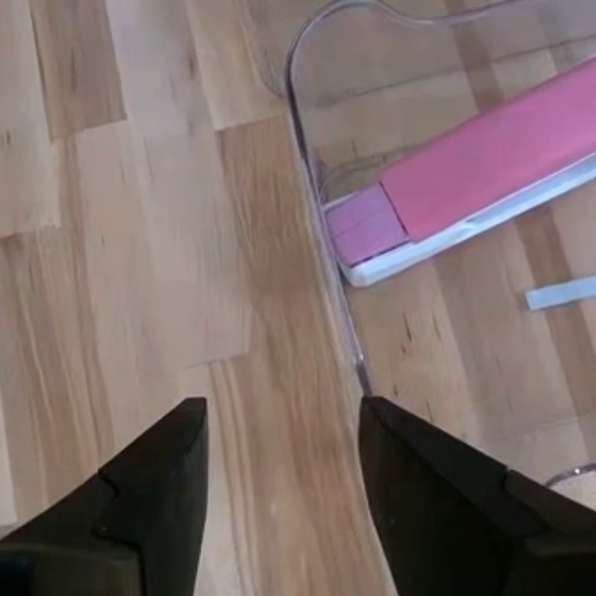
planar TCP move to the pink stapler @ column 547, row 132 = Right: 105 millimeters / up: 46 millimeters
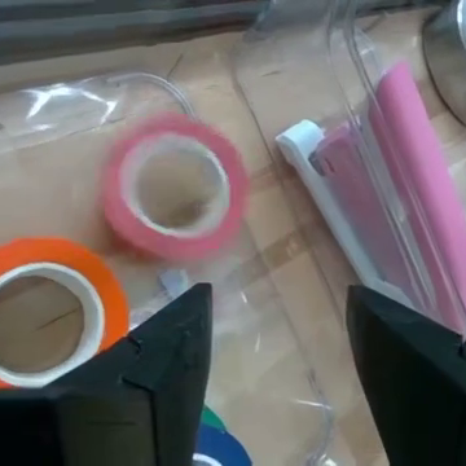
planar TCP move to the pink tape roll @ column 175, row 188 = Left: 45 millimeters / up: 5 millimeters
